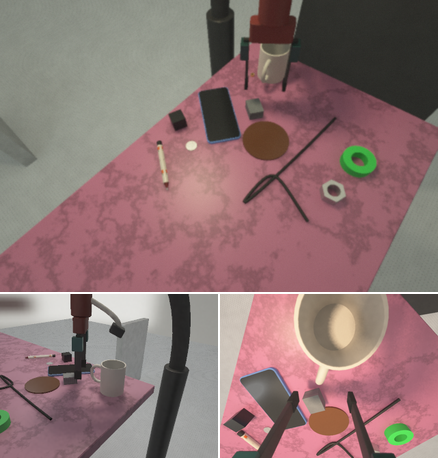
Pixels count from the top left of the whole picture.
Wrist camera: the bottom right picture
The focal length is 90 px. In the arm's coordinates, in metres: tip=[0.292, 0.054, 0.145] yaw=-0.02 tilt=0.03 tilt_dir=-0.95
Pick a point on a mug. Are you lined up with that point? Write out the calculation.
Mug: pixel (340, 328)
Where the gripper would land: (324, 382)
Error right in the picture ≈ 0.027 m
Error up in the picture ≈ 0.097 m
Picture right, in the arm's axes = (cos(yaw), sin(yaw)) = (cos(-0.02), sin(-0.02)) = (1.000, -0.020)
Picture up, in the arm's axes = (-sin(yaw), cos(yaw)) = (0.020, 1.000)
Move = error right × picture right + error up × picture up = 0.027 × (1.000, -0.020) + 0.097 × (0.020, 1.000) = (0.029, 0.096) m
Target = tip + move = (0.292, 0.054) + (0.029, 0.096) = (0.321, 0.150) m
Distance to move = √(0.029² + 0.096²) = 0.100 m
Lined up (within 0.02 m)? 0.100 ≥ 0.02, so no
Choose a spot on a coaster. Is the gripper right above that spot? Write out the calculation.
Coaster: pixel (329, 421)
Where the gripper would land: (324, 382)
Error right in the picture ≈ 0.012 m
Error up in the picture ≈ -0.110 m
Picture right, in the arm's axes = (cos(yaw), sin(yaw)) = (cos(-0.02), sin(-0.02)) = (1.000, -0.020)
Picture up, in the arm's axes = (-sin(yaw), cos(yaw)) = (0.020, 1.000)
Move = error right × picture right + error up × picture up = 0.012 × (1.000, -0.020) + (-0.110) × (0.020, 1.000) = (0.010, -0.110) m
Target = tip + move = (0.292, 0.054) + (0.010, -0.110) = (0.302, -0.056) m
Distance to move = √(0.010² + (-0.110)²) = 0.110 m
Lined up (within 0.02 m)? 0.110 ≥ 0.02, so no
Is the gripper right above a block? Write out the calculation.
Block: pixel (314, 401)
Where the gripper would land: (324, 382)
Error right in the picture ≈ -0.017 m
Error up in the picture ≈ -0.027 m
Picture right, in the arm's axes = (cos(yaw), sin(yaw)) = (cos(-0.02), sin(-0.02)) = (1.000, -0.020)
Picture up, in the arm's axes = (-sin(yaw), cos(yaw)) = (0.020, 1.000)
Move = error right × picture right + error up × picture up = -0.017 × (1.000, -0.020) + (-0.027) × (0.020, 1.000) = (-0.018, -0.027) m
Target = tip + move = (0.292, 0.054) + (-0.018, -0.027) = (0.274, 0.027) m
Distance to move = √((-0.018)² + (-0.027)²) = 0.032 m
Lined up (within 0.02 m)? 0.032 ≥ 0.02, so no
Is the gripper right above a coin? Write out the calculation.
Coin: pixel (267, 429)
Where the gripper would land: (324, 382)
Error right in the picture ≈ -0.153 m
Error up in the picture ≈ -0.143 m
Picture right, in the arm's axes = (cos(yaw), sin(yaw)) = (cos(-0.02), sin(-0.02)) = (1.000, -0.020)
Picture up, in the arm's axes = (-sin(yaw), cos(yaw)) = (0.020, 1.000)
Move = error right × picture right + error up × picture up = -0.153 × (1.000, -0.020) + (-0.143) × (0.020, 1.000) = (-0.156, -0.140) m
Target = tip + move = (0.292, 0.054) + (-0.156, -0.140) = (0.136, -0.086) m
Distance to move = √((-0.156)² + (-0.140)²) = 0.210 m
Lined up (within 0.02 m)? 0.210 ≥ 0.02, so no
